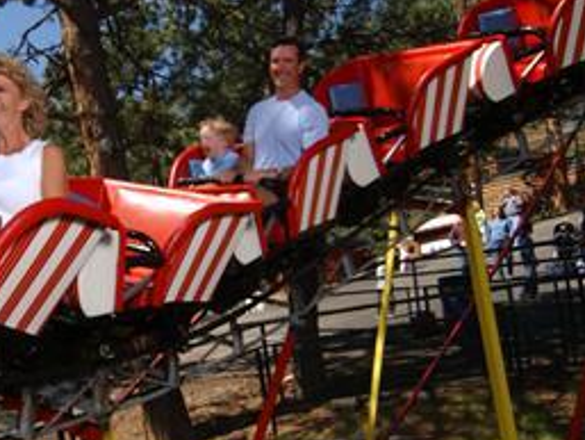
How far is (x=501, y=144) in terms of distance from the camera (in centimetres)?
737

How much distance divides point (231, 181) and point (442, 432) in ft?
16.1

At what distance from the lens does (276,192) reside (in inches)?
182

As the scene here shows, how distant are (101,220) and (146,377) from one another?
1.73 meters

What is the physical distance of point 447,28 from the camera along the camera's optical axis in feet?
36.6

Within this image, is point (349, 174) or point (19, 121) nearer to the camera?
point (19, 121)

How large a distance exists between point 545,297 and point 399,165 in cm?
950

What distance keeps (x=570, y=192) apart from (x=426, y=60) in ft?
84.0

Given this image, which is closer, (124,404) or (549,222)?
(124,404)

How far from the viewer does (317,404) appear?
425 inches

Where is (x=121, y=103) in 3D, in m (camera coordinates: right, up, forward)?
(-2.43, 1.65, 12.02)

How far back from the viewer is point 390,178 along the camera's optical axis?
5.67 m

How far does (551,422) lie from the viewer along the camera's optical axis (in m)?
8.76

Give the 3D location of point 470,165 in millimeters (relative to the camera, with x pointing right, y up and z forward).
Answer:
(1235, 380, 6405)

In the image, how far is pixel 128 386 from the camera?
4497 millimetres

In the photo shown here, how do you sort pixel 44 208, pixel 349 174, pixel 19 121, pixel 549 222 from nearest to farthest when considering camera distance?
pixel 44 208
pixel 19 121
pixel 349 174
pixel 549 222

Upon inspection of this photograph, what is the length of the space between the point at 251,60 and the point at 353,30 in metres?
1.31

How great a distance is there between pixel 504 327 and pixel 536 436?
3.48 m

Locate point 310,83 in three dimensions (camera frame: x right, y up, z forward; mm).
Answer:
(188, 1640, 10602)

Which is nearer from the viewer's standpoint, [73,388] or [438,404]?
[73,388]

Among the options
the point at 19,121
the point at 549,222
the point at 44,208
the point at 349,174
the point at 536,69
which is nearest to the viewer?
the point at 44,208

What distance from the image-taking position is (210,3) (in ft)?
33.2

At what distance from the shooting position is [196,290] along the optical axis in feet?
12.6
